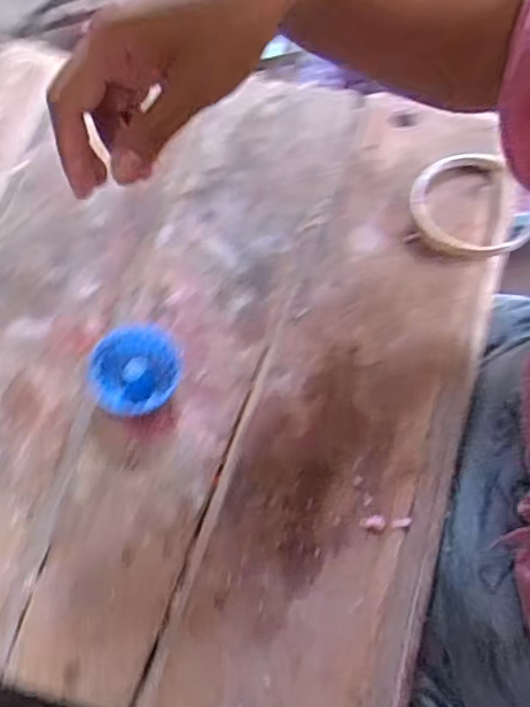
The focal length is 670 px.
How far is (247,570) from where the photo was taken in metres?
0.408

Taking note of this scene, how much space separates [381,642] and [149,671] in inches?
5.47

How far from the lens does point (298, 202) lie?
0.549 m

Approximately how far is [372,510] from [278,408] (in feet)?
0.301

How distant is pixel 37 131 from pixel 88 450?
0.294 meters

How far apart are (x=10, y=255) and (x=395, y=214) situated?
298 mm

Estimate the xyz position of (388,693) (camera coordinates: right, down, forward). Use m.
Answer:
(0.073, 0.202, 0.391)

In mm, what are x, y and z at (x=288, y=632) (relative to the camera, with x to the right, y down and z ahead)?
(14, 167, 392)

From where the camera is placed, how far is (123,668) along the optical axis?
0.380 m

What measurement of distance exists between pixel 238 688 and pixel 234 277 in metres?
0.286

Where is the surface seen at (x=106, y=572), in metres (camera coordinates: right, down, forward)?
(-0.100, 0.137, 0.406)

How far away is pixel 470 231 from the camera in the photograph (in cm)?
52.4

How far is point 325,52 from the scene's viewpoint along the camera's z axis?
0.405 m

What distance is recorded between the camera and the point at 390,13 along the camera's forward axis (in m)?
0.396

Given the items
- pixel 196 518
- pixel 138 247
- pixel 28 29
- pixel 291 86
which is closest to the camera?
pixel 196 518

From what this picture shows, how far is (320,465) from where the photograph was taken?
444 millimetres

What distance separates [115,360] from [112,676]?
0.201m

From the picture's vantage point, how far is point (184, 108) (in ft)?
1.099

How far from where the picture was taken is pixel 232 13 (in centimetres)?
32.4

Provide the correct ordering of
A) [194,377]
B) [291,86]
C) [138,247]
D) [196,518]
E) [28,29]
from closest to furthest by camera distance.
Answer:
[196,518]
[194,377]
[138,247]
[291,86]
[28,29]

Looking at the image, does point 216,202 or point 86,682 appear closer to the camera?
point 86,682

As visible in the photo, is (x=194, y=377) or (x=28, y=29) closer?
(x=194, y=377)

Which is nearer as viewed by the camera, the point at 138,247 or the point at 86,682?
the point at 86,682
